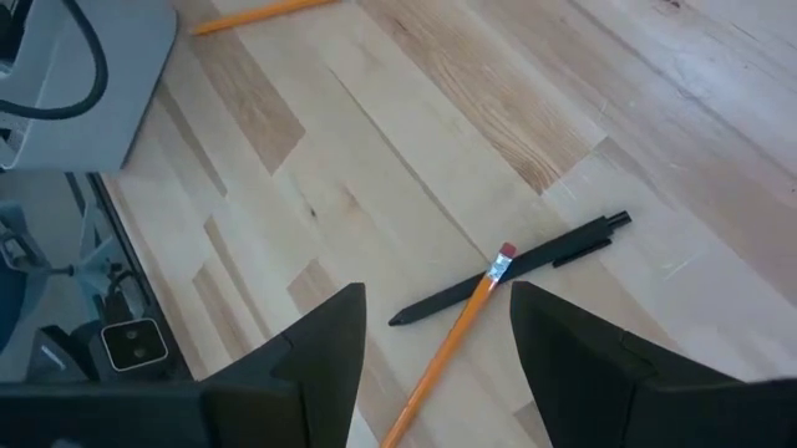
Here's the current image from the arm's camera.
Depth aside, aligning with the pencil near (455, 330) needs a move of 2.0 centimetres right and 7.6 centimetres down.
Distance from the fingertips to the black pen near (511, 269): 11.3 centimetres.
The camera is separated from the pencil near (455, 330) by 22.2 centimetres.
